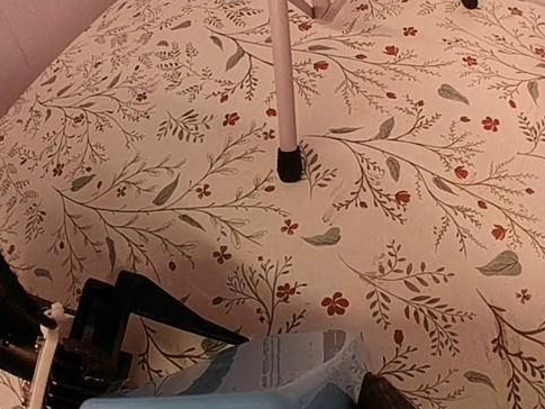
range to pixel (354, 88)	33.8 centimeters
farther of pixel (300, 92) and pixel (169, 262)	pixel (300, 92)
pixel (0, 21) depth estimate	47.2 centimeters
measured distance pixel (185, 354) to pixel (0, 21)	60.6 centimeters
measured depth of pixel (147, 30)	48.4 centimeters
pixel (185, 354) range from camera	25.3 centimeters
